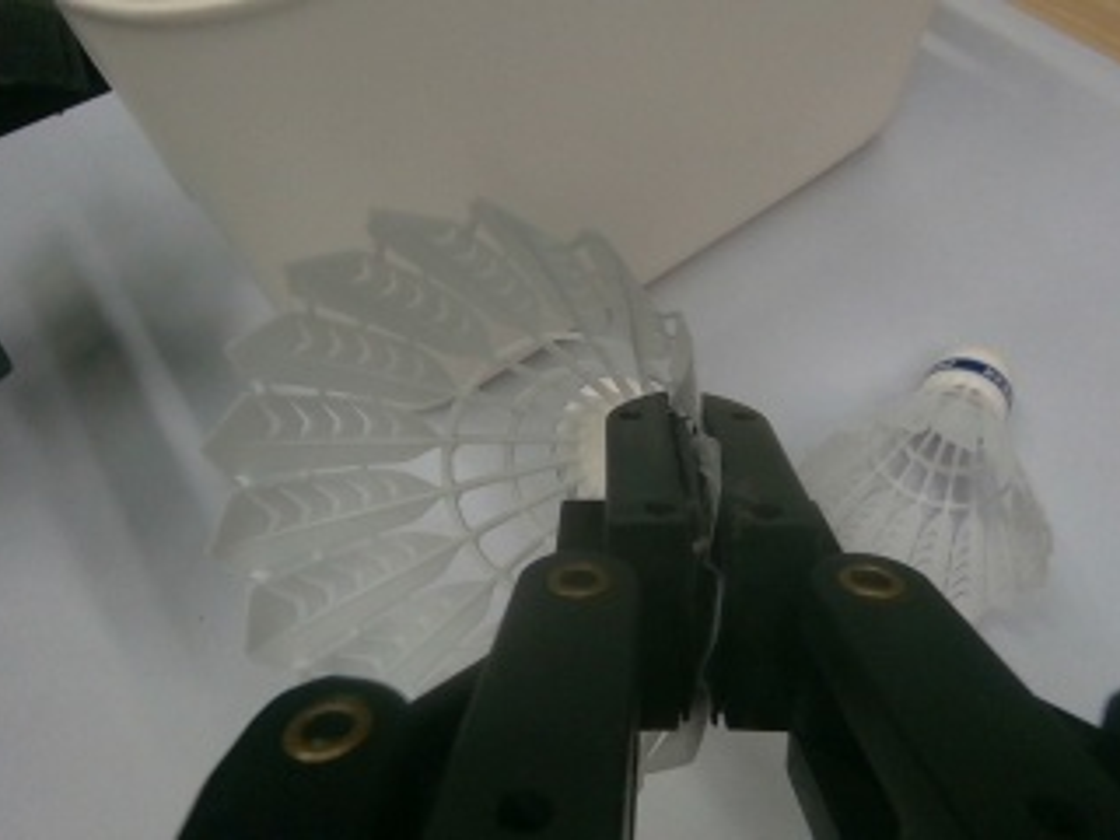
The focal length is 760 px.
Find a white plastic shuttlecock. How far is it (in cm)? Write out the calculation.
Pixel: (918, 481)
Endpoints: (896, 412), (1011, 596)
Size in pixels = √((1011 − 896)² + (596 − 412)²) = 217 px
Actual size ≈ 6.1 cm
Distance from the camera = focal length × actual size ÷ size in pixels = 760 × 6.1 ÷ 217 = 21.4 cm
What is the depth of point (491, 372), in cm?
16.6
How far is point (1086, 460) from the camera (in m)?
0.234
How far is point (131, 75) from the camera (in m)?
0.132
